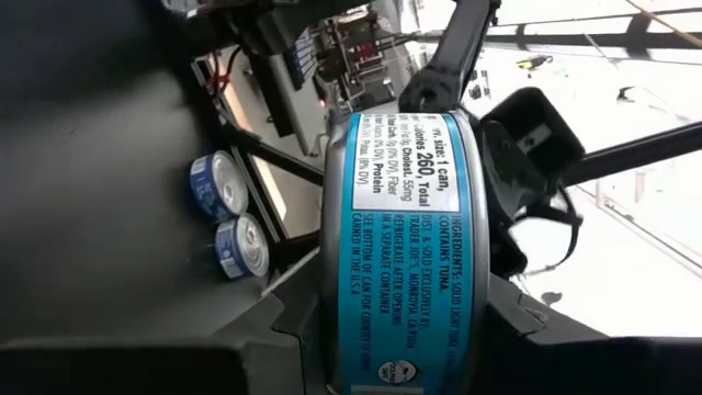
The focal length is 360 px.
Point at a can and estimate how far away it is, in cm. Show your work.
Pixel: (217, 184)
Endpoints: (207, 156), (230, 217)
Size in pixels = √((230 − 207)² + (217 − 156)²) = 65 px
Physical size ≈ 8.1 cm
Depth = focal length × physical size / size in pixels = 360 × 8.1 / 65 = 44.9 cm
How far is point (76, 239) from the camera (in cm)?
25.8
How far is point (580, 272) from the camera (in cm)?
295.0
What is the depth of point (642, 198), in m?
2.928
